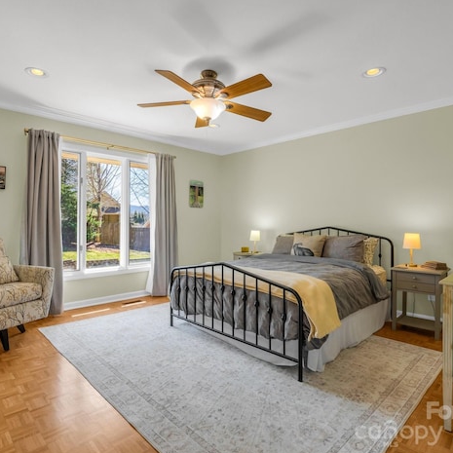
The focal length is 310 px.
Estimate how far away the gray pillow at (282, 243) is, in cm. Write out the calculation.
Edge pixels: (271, 252), (293, 235)
Actual size ≈ 41.2 cm
Apparent size = √((293 - 271)² + (252 - 235)²) = 28 px
Distance = focal length × actual size / apparent size = 310 × 41.2 / 28 = 456.1 cm
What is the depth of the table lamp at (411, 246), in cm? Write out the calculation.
Edge pixels: (411, 232), (411, 266)
Actual size ≈ 37.6 cm
Apparent size = 266 - 232 = 34 px
Distance = focal length × actual size / apparent size = 310 × 37.6 / 34 = 342.8 cm
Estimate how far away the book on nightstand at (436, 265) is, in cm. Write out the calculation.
Edge pixels: (421, 264), (448, 268)
Actual size ≈ 28.4 cm
Apparent size = √((448 - 421)² + (268 - 264)²) = 27 px
Distance = focal length × actual size / apparent size = 310 × 28.4 / 27 = 326.1 cm
